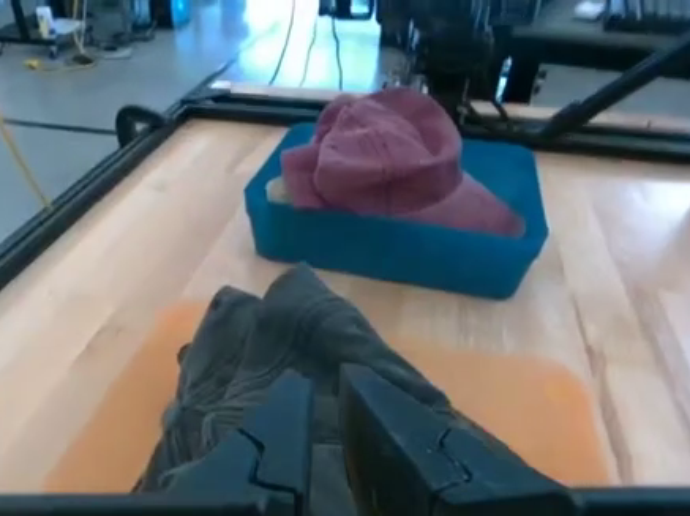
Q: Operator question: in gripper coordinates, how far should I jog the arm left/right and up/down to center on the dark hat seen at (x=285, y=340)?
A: 0.4 centimeters to the left, 6.2 centimeters down.
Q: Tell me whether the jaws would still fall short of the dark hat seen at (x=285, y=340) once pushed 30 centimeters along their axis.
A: No.
